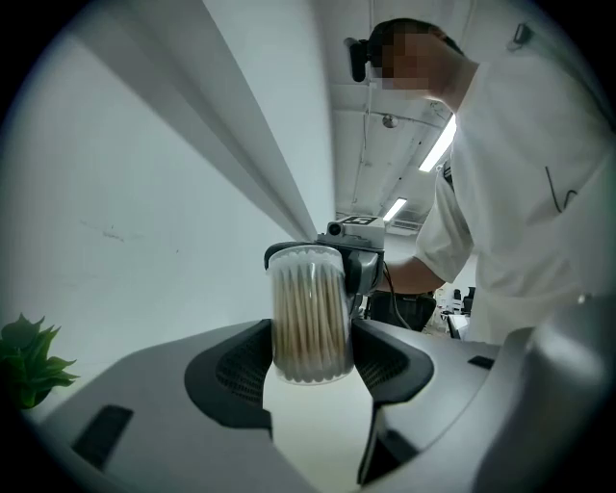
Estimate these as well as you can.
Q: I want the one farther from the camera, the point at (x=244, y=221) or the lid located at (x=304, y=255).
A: the point at (x=244, y=221)
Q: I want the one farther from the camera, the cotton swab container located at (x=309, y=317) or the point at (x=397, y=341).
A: the cotton swab container located at (x=309, y=317)
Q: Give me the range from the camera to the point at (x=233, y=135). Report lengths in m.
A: 0.421 m
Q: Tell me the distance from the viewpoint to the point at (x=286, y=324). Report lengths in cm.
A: 9.3 cm
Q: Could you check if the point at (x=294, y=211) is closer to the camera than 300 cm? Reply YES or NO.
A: YES
